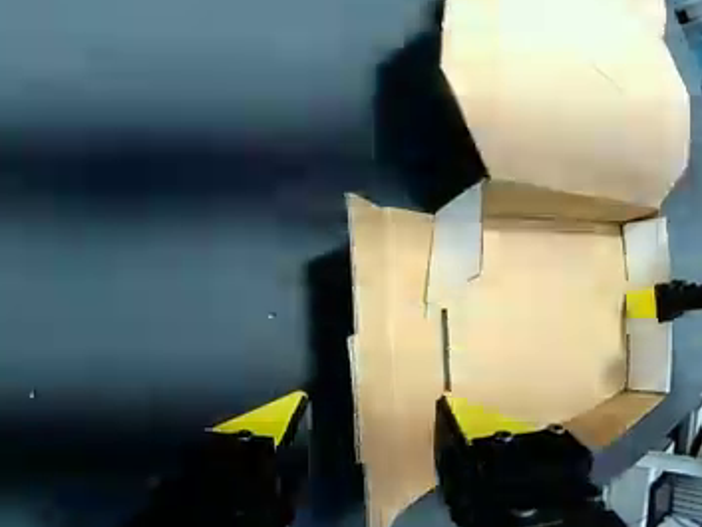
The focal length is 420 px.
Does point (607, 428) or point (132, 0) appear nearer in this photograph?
point (132, 0)

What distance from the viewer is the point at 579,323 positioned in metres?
0.250

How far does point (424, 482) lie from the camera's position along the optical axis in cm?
18.9

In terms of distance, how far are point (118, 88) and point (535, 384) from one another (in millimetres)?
264

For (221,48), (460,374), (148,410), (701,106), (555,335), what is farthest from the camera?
(701,106)

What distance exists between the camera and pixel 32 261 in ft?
0.404

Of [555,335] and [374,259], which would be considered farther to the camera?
[555,335]

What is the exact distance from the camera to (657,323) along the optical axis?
24.5cm

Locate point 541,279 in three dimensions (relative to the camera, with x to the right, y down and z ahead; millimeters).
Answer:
(114, 10, 234)

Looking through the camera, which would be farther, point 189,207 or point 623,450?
point 623,450

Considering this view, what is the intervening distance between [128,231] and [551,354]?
0.237 metres

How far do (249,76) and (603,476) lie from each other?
1.233ft

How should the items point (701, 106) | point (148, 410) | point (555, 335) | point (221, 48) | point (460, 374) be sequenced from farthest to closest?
point (701, 106)
point (555, 335)
point (460, 374)
point (221, 48)
point (148, 410)

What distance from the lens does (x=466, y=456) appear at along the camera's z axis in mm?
83

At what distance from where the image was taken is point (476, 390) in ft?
0.675

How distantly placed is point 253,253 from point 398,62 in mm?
124

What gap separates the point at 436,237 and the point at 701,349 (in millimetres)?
459

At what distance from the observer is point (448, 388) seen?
197 millimetres

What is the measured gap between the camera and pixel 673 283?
0.766ft

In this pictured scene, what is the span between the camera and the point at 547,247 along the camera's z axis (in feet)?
0.783

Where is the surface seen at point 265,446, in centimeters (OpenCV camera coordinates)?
(-1.9, 4.1, 8.6)

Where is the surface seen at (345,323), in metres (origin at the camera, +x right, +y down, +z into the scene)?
(-0.003, 0.025, 0.178)

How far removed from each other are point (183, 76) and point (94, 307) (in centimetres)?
9.8
